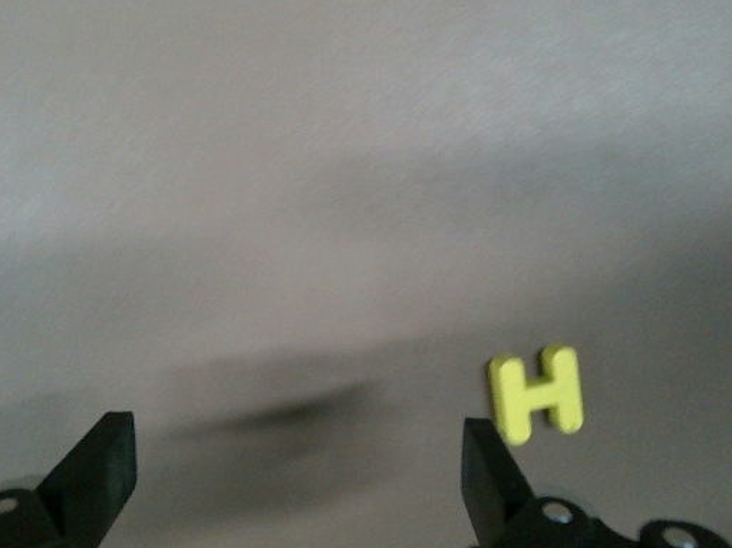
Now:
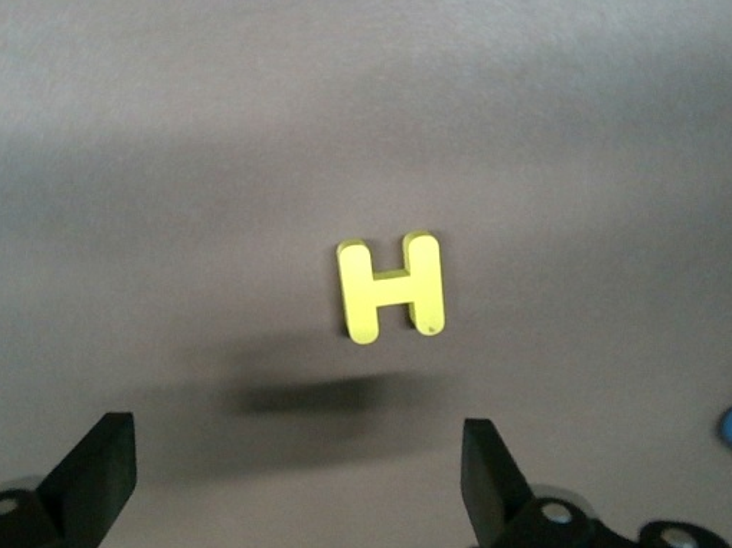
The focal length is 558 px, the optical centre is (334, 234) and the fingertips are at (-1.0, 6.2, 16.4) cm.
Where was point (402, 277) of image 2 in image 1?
[547, 385]
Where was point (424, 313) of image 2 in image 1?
[566, 413]
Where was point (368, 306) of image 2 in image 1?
[522, 412]
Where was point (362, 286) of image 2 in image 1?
[517, 395]
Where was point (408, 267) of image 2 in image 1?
[551, 376]
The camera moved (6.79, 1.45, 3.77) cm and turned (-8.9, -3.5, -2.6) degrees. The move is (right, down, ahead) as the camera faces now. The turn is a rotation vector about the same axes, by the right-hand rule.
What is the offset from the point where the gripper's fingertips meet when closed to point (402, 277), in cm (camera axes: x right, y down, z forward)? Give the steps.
Match in image 1: (547, 385)
Lens distortion: small
With the camera's turn undone = (547, 385) rotated by (8.9, 3.5, 2.6) degrees = (575, 308)
Shift in x = 575 - 402 = 173 px
Pixels from centre = 575 - 334 = 241 px
Depth = (focal length * move right - pixels from centre * move ahead) / shift = (558 * 6.79 - 241 * 3.77) / 173 = (3788.82 - 908.57) / 173 = 2880.25 / 173 = 16.6 cm
Right of the camera = (x - centre x) * depth / focal length = (402 - 334) * 16.6 / 558 = 2.0 cm
Down from the camera = (y - centre y) * depth / focal length = (277 - 234) * 16.6 / 558 = 1.3 cm
Offset = (right, down, depth) - fingertips = (2.0, 1.3, 16.6) - (-1.0, 6.2, 16.4) = (3.0, -4.9, 0.2) cm
Would closing now pinch that exact spot? no
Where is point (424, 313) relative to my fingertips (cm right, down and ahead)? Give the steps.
Match in image 1: (566, 413)
Lens distortion: small
With the camera's turn undone = (566, 413) rotated by (8.9, 3.5, 2.6) degrees = (591, 336)
Shift in x = 591 - 424 = 167 px
Pixels from centre = 591 - 334 = 257 px
Depth = (focal length * move right - pixels from centre * move ahead) / shift = (558 * 6.79 - 257 * 3.77) / 167 = (3788.82 - 968.89) / 167 = 2819.93 / 167 = 16.9 cm
Right of the camera = (x - centre x) * depth / focal length = (424 - 334) * 16.9 / 558 = 2.7 cm
Down from the camera = (y - centre y) * depth / focal length = (313 - 234) * 16.9 / 558 = 2.4 cm
Offset = (right, down, depth) - fingertips = (2.7, 2.4, 16.9) - (-1.0, 6.2, 16.4) = (3.7, -3.8, 0.5) cm
Would closing now pinch that exact spot? no
